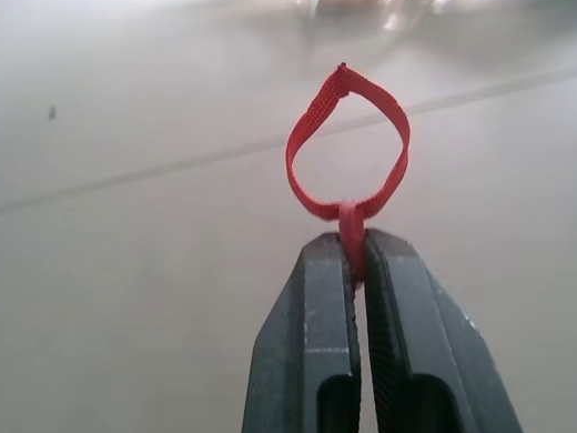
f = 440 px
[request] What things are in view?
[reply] Red fabric loop, dark gripper jaws, pale surface
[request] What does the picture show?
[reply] A dark gripper pinches a loop of red woven strap above a pale surface.
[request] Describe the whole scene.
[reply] Two dark gray gripper jaws reach up from the bottom of the frame and hold a red fabric loop between their tips. Behind them is a blurry, pale surface with a faint line across it and a small dark speck at the left. Something shiny and out of focus sits at the top edge.
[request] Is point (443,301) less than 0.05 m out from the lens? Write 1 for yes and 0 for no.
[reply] 0
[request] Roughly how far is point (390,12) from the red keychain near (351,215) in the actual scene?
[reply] ~0.270 m.
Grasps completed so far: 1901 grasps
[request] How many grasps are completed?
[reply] 1901 grasps have been completed so far.
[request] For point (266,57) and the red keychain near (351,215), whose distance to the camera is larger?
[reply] Point (266,57).
